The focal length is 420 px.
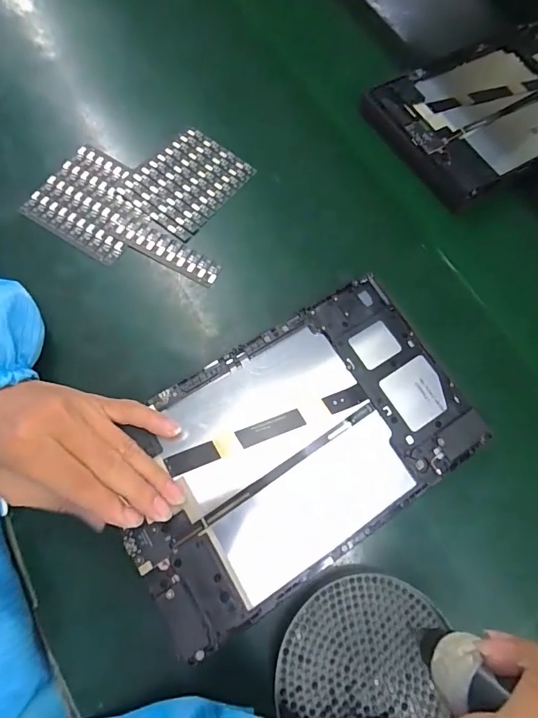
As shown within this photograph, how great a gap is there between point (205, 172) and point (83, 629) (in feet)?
1.16

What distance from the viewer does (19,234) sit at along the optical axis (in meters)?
0.36

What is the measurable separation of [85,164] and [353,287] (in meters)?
0.27

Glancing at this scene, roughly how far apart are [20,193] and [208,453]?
0.28 m

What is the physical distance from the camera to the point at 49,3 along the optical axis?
780 millimetres

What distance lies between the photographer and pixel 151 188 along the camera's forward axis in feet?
1.20

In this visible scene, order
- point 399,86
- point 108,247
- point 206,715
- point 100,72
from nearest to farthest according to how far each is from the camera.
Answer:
point 206,715, point 108,247, point 399,86, point 100,72

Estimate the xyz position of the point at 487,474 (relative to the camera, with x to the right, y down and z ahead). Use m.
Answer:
(0.160, 0.083, 0.312)

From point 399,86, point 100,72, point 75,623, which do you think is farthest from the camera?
point 100,72

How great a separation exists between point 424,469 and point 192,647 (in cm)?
17.5

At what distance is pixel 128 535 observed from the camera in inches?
10.77

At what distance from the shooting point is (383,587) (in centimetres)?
28.5

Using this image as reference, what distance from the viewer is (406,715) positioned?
26.6 centimetres

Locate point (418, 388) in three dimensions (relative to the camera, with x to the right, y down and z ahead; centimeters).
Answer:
(10.8, 2.0, 30.4)

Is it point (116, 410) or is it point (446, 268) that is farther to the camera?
point (446, 268)

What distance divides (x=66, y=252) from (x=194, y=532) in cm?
24.3

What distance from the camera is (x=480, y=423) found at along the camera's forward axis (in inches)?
11.53

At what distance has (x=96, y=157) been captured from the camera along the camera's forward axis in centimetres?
37.5

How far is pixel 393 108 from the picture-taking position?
39.0 cm

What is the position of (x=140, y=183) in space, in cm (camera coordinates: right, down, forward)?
(-11.3, -15.7, 36.6)

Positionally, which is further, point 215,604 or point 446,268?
point 446,268

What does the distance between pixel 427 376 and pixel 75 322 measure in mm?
268

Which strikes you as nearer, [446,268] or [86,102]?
[446,268]
